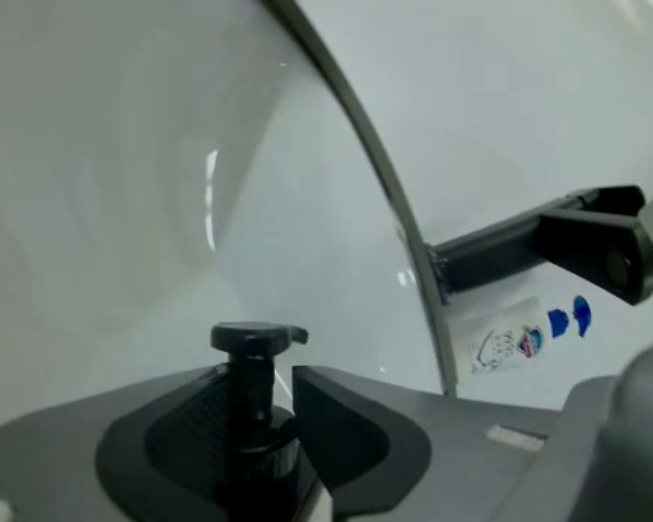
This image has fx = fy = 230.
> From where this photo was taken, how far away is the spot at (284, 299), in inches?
Approx. 6.4 inches.
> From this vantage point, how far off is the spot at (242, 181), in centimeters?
Approx. 13.8 centimeters.
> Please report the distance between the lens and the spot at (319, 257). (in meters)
Approx. 0.161 meters.
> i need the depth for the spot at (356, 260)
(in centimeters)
Approx. 16.5 centimeters.
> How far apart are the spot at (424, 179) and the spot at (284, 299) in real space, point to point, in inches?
Approx. 7.7 inches.
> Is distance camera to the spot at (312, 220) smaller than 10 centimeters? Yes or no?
No.
